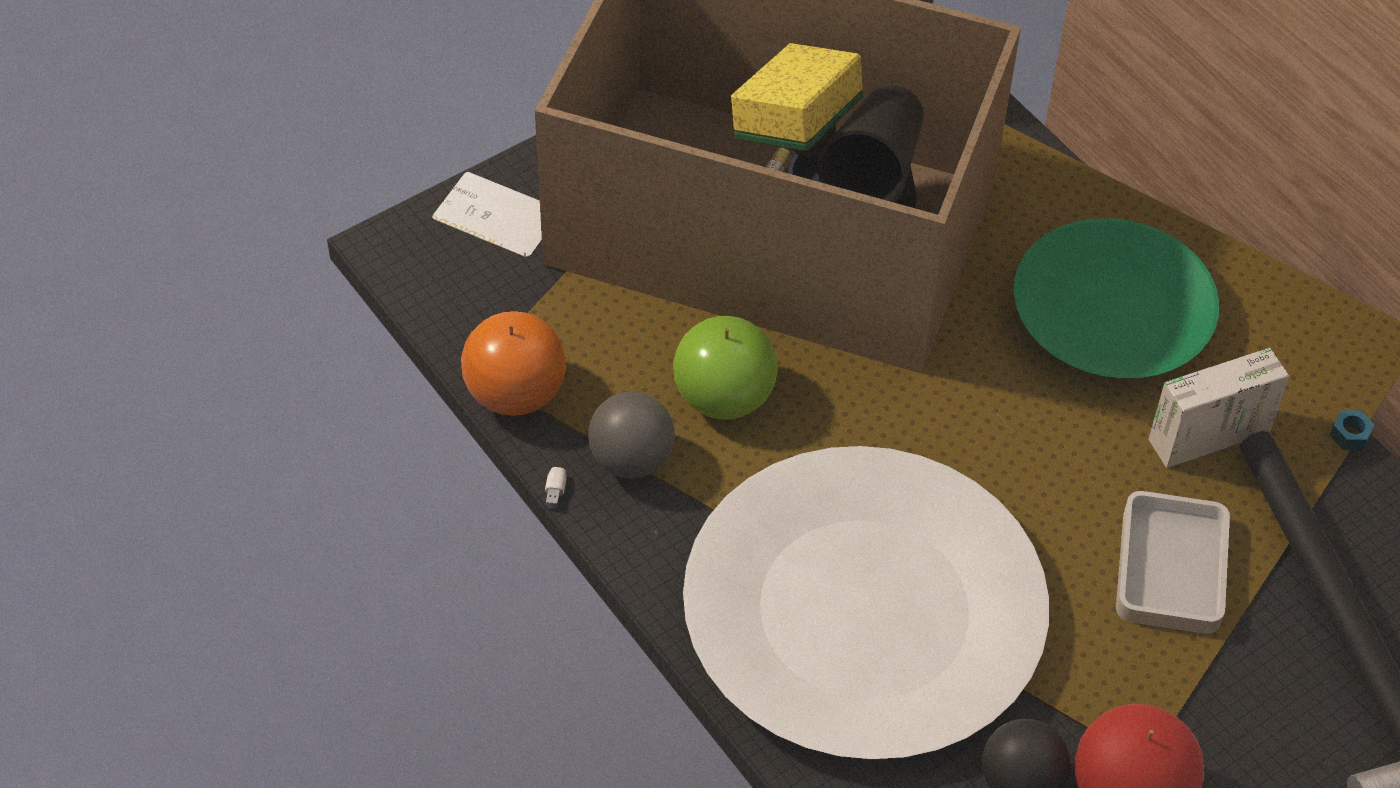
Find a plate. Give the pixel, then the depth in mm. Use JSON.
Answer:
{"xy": [866, 602], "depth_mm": 1690}

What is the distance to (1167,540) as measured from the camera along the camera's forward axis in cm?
172.5

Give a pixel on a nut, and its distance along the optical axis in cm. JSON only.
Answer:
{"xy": [1354, 422], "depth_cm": 178.5}

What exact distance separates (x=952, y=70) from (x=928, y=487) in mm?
325

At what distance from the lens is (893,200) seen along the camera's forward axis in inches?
69.63

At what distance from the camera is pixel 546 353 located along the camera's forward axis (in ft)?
5.716

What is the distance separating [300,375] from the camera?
2748mm

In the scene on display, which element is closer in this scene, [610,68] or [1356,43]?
[610,68]

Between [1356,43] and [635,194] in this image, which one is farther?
[1356,43]

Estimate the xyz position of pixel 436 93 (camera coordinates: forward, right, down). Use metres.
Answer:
(3.006, -0.322, -0.367)

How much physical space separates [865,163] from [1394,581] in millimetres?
483

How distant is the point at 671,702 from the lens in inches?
98.78

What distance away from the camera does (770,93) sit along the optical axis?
1753 mm

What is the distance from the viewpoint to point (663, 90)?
1.965 meters

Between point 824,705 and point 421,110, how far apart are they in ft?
4.986

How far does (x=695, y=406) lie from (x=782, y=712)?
0.812 ft

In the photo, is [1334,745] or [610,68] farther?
[610,68]

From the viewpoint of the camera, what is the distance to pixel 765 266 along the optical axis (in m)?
1.778

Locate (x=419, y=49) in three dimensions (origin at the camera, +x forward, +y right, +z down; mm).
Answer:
(3050, -348, -427)
